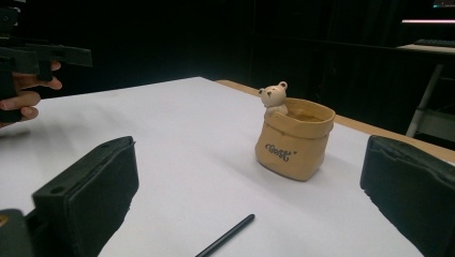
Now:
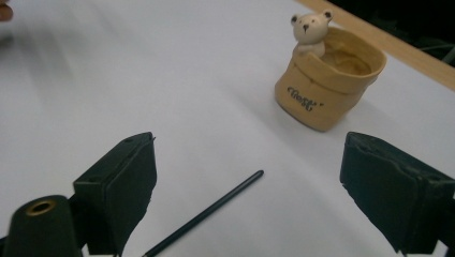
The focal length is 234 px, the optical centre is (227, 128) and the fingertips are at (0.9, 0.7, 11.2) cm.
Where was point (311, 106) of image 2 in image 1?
[287, 156]
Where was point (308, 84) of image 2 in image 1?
[280, 137]
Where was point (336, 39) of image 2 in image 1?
[296, 106]
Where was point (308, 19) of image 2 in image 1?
[270, 89]
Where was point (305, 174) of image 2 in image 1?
[295, 215]
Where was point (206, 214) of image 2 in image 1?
[202, 256]
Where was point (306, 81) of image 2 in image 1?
[278, 135]
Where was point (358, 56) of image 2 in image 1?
[315, 116]
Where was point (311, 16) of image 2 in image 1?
[272, 87]
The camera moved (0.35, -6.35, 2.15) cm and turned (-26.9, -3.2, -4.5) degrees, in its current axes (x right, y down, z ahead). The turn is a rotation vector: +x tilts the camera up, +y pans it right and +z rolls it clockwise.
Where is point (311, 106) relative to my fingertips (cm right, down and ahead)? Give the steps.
Match in image 1: (287, 156)
Lens distortion: small
With the camera's turn undone = (287, 156) rotated by (26.9, 3.2, 4.5) degrees = (307, 48)
Disparity in y = 48 - 106 = -58 px
Pixels from centre = 48 - 128 = -80 px
Depth = (focal length × move down - pixels from centre × move ahead) / disparity = (234 × (-6.35) - (-80) × 2.15) / (-58) = (-1485.9 - (-172)) / (-58) = -1313.9 / (-58) = 22.7 cm
Right of the camera = (x - centre x) × depth / focal length = (311 - 227) × 22.7 / 234 = 8.1 cm
Down from the camera = (y - centre y) × depth / focal length = (106 - 128) × 22.7 / 234 = -2.1 cm
From the fingertips = (right, down, depth) - fingertips = (8.1, -2.1, 22.7) - (0.9, 0.7, 11.2) = (7.2, -2.8, 11.5) cm
Between the fingers? no
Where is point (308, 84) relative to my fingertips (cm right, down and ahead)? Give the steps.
Match in image 1: (280, 137)
Lens distortion: small
With the camera's turn undone = (280, 137) rotated by (26.9, 3.2, 4.5) degrees = (304, 25)
Disparity in y = 25 - 84 = -59 px
Pixels from centre = 25 - 128 = -103 px
Depth = (focal length × move down - pixels from centre × move ahead) / disparity = (234 × (-6.35) - (-103) × 2.15) / (-59) = (-1485.9 - (-221.45)) / (-59) = -1264.45 / (-59) = 21.4 cm
Right of the camera = (x - centre x) × depth / focal length = (308 - 227) × 21.4 / 234 = 7.4 cm
Down from the camera = (y - centre y) × depth / focal length = (84 - 128) × 21.4 / 234 = -4.0 cm
From the fingertips = (right, down, depth) - fingertips = (7.4, -4.0, 21.4) - (0.9, 0.7, 11.2) = (6.5, -4.7, 10.2) cm
Between the fingers? no
